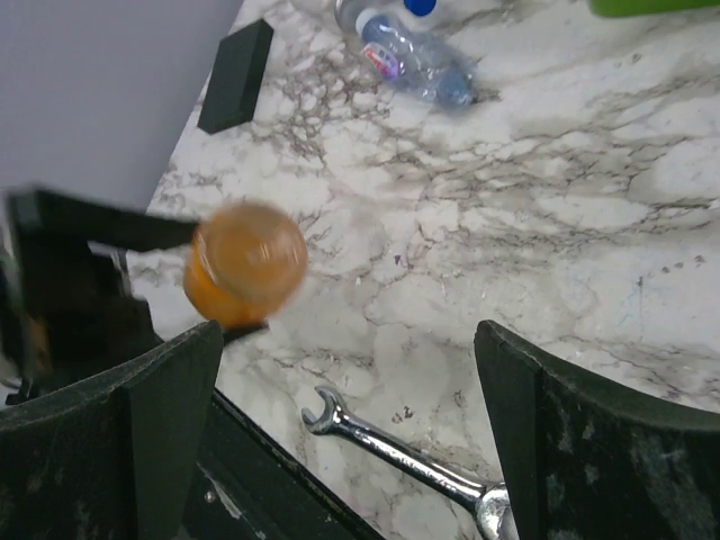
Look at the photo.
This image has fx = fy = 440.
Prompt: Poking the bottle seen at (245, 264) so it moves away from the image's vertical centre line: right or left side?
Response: right

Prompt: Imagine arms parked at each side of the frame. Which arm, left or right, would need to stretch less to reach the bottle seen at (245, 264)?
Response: left

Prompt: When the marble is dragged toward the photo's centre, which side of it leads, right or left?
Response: left

